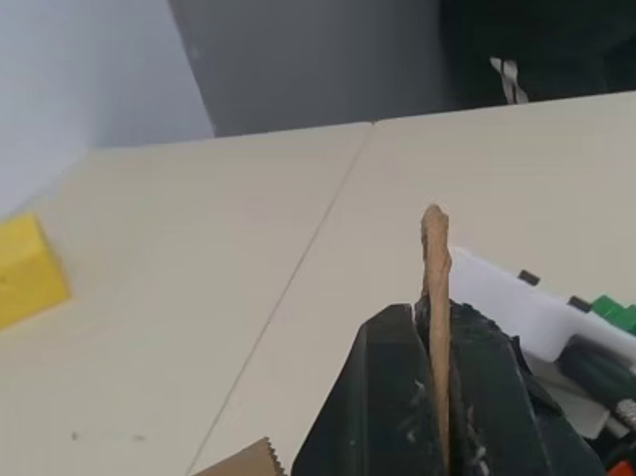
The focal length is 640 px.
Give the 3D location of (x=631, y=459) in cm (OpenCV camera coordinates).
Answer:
(8.3, 5.8, 15.8)

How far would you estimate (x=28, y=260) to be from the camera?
0.532 metres

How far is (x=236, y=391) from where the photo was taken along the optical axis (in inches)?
15.62

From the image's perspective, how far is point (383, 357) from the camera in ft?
0.237

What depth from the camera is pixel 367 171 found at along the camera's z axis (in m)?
0.613

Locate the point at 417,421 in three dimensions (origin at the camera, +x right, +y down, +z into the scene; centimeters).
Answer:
(1.0, 1.8, 6.3)

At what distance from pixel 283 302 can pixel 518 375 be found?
1.310 ft

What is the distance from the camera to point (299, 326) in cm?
43.5

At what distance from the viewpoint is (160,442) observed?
0.377 metres

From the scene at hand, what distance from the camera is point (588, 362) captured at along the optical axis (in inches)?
6.36

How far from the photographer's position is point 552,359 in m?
0.162

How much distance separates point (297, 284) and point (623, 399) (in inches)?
13.37

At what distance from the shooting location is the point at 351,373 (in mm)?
72

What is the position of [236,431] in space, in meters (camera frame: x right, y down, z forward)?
(-0.046, 0.112, 0.369)

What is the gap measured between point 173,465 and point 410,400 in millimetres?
329
